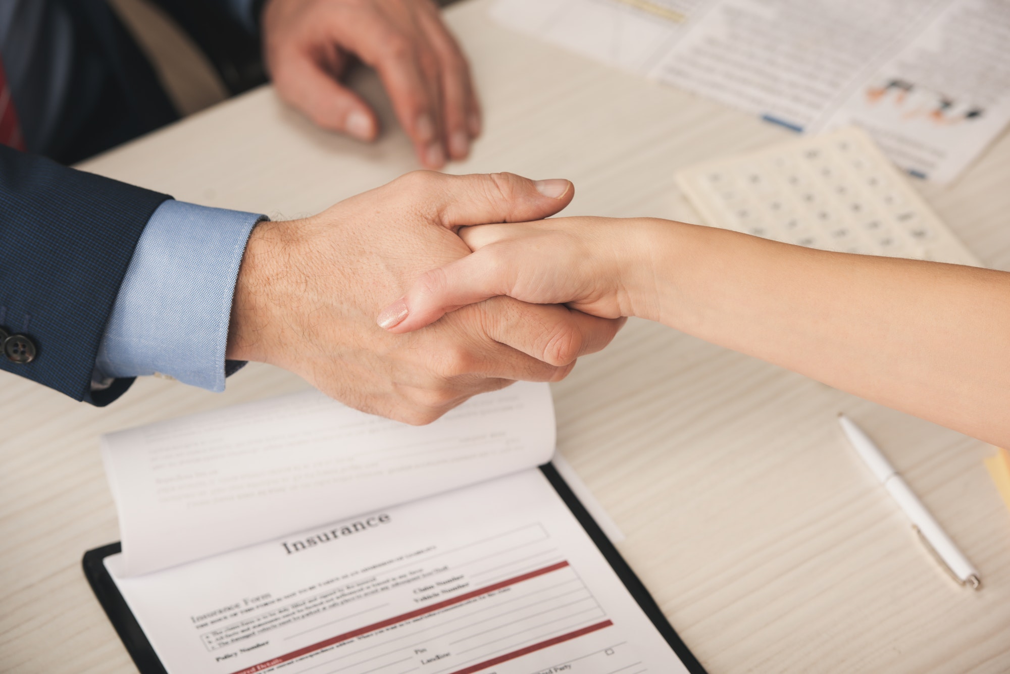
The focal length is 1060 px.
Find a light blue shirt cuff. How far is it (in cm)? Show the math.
Pixel: (178, 297)
Edges: (139, 375), (214, 208)
Apparent span = sqrt((214 - 139)^2 + (375 - 208)^2) = 183 px
Physical span: about 8.5 cm
Distance from the camera = focal length * physical span / apparent span = 1060 * 8.5 / 183 = 49.2 cm
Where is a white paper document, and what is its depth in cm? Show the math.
Pixel: (302, 467)
Edges: (114, 498), (553, 425)
Apparent span = sqrt((553 - 114)^2 + (498 - 425)^2) = 445 px
Physical span: about 19.8 cm
Distance from the camera = focal length * physical span / apparent span = 1060 * 19.8 / 445 = 47.2 cm
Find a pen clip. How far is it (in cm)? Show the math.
Pixel: (943, 564)
Edges: (912, 529), (977, 588)
Apparent span = sqrt((977 - 912)^2 + (588 - 529)^2) = 88 px
Physical span: about 3.9 cm
Distance from the camera = focal length * physical span / apparent span = 1060 * 3.9 / 88 = 47.0 cm
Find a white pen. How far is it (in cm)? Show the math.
Pixel: (911, 506)
Edges: (838, 415), (977, 588)
Apparent span = sqrt((977 - 838)^2 + (588 - 415)^2) = 222 px
Physical span: about 10.2 cm
Distance from the camera = focal length * physical span / apparent span = 1060 * 10.2 / 222 = 48.7 cm
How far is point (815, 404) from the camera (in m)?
0.530
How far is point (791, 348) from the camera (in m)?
0.486
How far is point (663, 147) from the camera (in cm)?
64.3
